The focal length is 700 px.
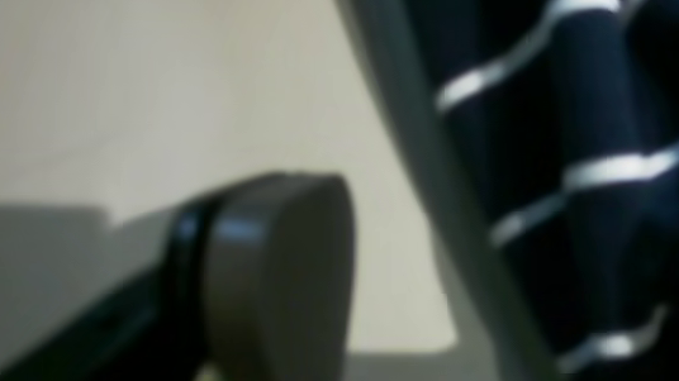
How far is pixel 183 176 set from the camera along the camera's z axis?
0.167m

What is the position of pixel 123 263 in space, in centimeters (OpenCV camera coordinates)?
(-4.5, 1.7, 16.8)

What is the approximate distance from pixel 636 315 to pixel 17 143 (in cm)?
14.3

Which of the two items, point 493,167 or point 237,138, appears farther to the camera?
point 237,138

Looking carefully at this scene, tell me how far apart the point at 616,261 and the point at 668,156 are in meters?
0.021

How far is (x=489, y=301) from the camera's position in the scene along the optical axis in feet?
0.464

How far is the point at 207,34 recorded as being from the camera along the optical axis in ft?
0.558

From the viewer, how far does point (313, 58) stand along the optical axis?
162 millimetres

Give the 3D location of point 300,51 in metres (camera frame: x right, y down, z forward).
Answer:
(-0.007, -0.030, 0.163)

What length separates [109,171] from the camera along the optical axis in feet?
0.565

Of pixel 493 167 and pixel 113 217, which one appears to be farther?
pixel 113 217

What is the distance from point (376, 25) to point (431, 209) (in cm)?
4.2

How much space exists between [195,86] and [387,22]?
0.044m

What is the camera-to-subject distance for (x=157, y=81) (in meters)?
0.172

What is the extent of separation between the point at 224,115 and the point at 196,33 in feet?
0.065

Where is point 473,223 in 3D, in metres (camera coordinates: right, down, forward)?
(0.028, 0.007, 0.145)

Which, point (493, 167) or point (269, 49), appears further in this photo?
point (269, 49)

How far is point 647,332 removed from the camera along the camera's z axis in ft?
0.316

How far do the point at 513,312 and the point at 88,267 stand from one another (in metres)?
0.094

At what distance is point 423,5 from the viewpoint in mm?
120

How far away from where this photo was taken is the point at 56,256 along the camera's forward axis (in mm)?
173
